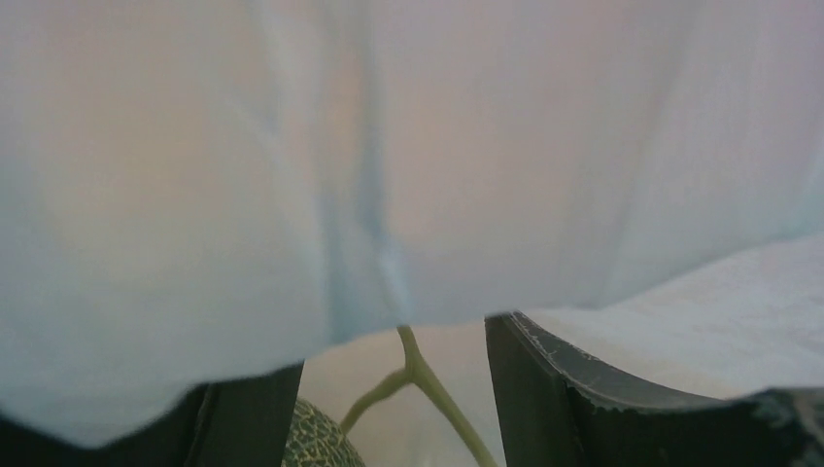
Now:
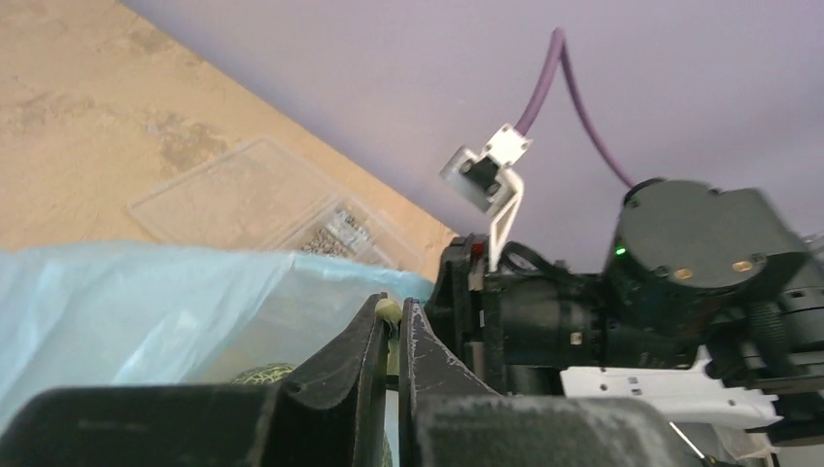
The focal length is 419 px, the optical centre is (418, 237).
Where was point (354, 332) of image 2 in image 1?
on the gripper
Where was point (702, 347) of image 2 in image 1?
out of view
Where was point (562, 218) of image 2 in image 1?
out of view
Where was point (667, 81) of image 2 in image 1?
out of view
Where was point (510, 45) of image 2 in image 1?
out of view
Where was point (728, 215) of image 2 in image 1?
out of view
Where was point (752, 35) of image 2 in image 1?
out of view
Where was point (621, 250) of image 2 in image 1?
out of view
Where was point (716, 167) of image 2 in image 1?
out of view
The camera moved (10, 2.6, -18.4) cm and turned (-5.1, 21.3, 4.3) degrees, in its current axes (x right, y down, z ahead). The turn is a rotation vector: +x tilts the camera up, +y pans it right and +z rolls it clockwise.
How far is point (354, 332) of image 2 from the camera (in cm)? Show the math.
Match in image 1: it moves with the camera, so can't triangulate
Depth by eye ≈ 10.6 cm
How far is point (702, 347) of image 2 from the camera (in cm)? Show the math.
Match in image 1: out of view, so can't triangulate
Depth by eye ≈ 21.9 cm
